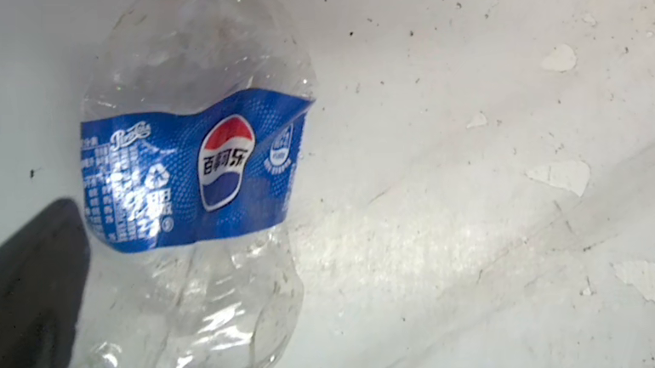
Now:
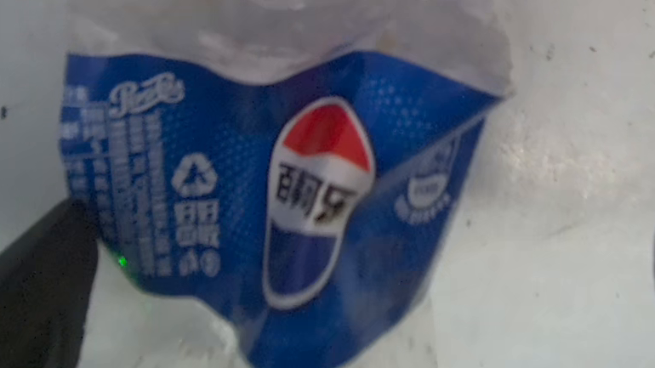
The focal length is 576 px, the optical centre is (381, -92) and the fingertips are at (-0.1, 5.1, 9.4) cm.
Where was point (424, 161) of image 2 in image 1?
[276, 140]
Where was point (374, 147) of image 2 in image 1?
[254, 130]
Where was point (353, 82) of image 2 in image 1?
[240, 104]
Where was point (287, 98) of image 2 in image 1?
[206, 119]
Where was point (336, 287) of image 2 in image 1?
[240, 198]
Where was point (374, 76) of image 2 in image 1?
[251, 99]
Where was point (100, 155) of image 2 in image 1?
[105, 173]
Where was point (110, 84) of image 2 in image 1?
[109, 133]
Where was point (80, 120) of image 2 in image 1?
[94, 155]
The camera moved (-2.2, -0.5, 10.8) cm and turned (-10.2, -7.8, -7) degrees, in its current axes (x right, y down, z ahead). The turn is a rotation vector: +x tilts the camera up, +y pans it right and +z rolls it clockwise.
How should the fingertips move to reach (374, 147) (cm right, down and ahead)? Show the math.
Same point in image 1: (254, 130)
Lens distortion: small, but non-square pixels can throw off triangulation
Depth by eye ≈ 8.5 cm
Right of the camera ≈ -0.1 cm
Down from the camera ≈ 3.3 cm
Offset = (right, down, depth) − fingertips = (-0.1, 3.3, 8.5) − (-0.1, 5.1, 9.4) = (0.0, -1.8, -0.9) cm
Is that point where the fingertips would close? no
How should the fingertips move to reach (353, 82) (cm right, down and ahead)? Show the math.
Same point in image 1: (240, 104)
Lens distortion: small, but non-square pixels can throw off triangulation
Depth by eye ≈ 8.6 cm
Right of the camera ≈ -0.4 cm
Down from the camera ≈ 2.4 cm
Offset = (right, down, depth) − fingertips = (-0.4, 2.4, 8.6) − (-0.1, 5.1, 9.4) = (-0.3, -2.7, -0.8) cm
Is that point where the fingertips would close? no
